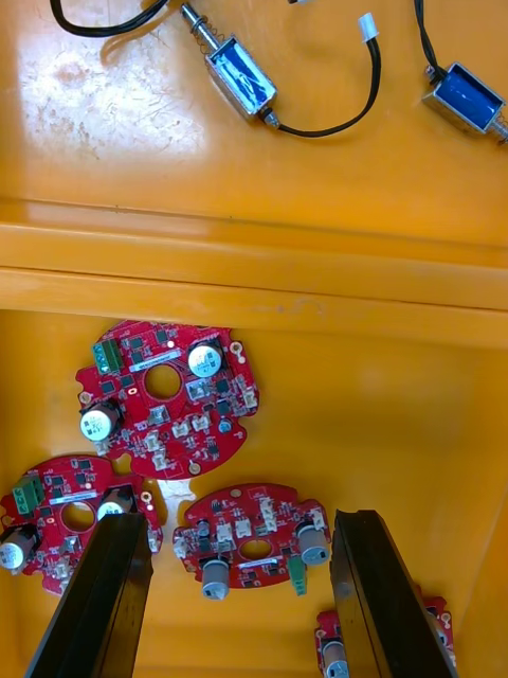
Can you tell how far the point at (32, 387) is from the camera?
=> The depth is 8.9 inches.
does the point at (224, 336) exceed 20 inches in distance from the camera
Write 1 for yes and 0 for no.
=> 0
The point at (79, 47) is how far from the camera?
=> Its depth is about 7.1 inches.
